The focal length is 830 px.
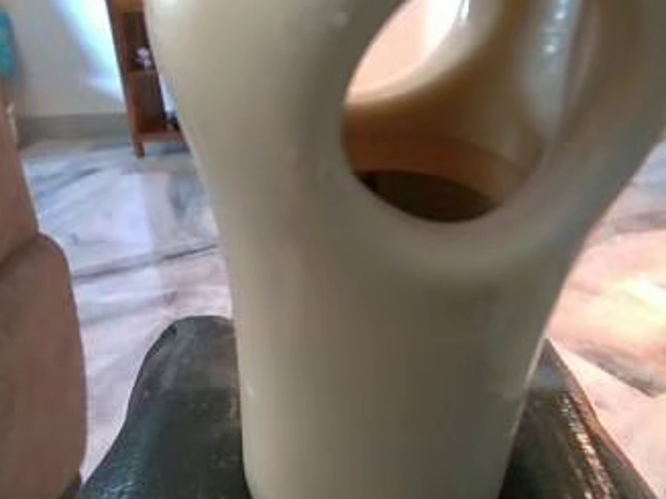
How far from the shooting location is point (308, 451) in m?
0.06

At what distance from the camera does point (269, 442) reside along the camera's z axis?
59mm

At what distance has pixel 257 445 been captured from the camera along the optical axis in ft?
0.20

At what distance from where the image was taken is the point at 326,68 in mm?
62

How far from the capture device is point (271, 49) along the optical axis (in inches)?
2.39

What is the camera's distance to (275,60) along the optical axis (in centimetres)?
6.1

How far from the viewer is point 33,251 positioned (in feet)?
3.54
